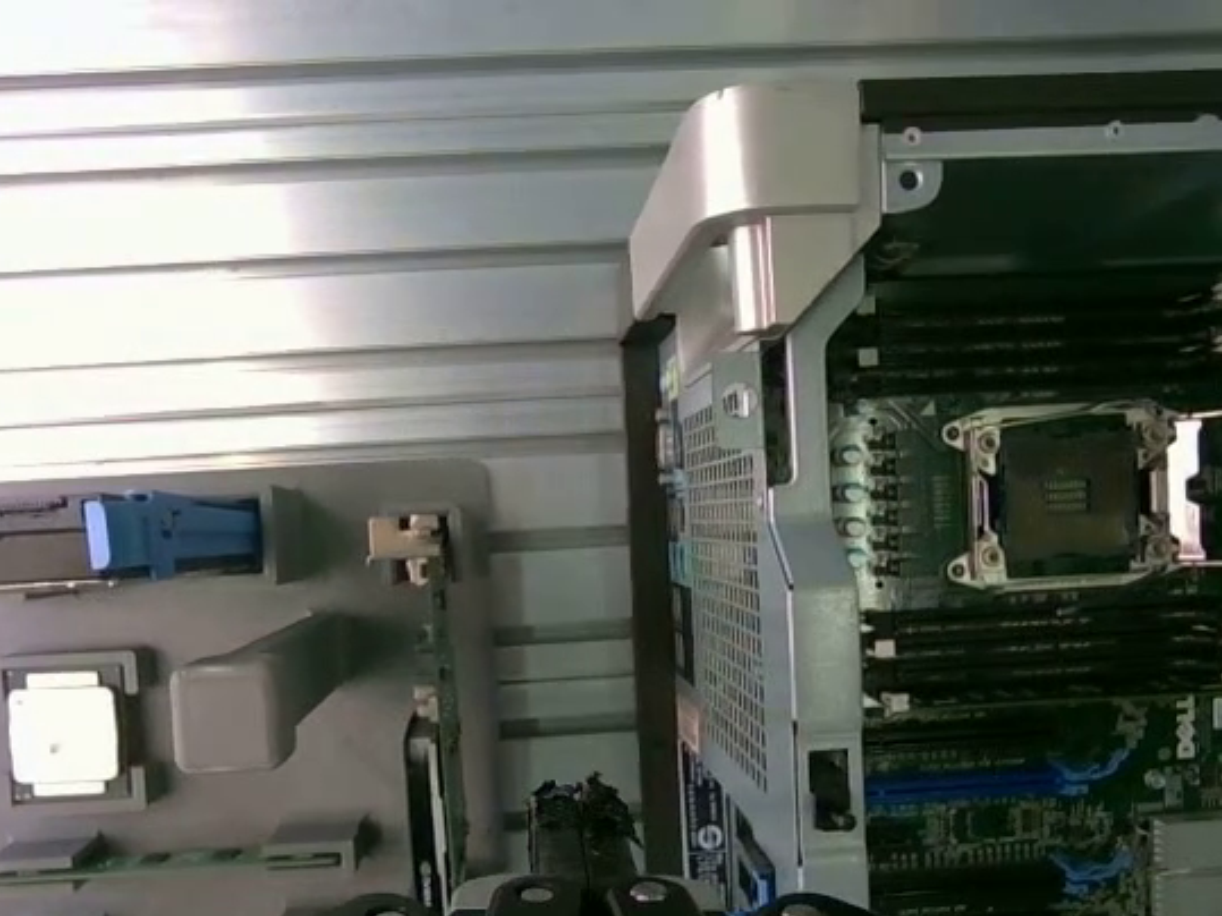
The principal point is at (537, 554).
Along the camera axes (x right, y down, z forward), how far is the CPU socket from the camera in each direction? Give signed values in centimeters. (21.6, -3.2, 36.2)
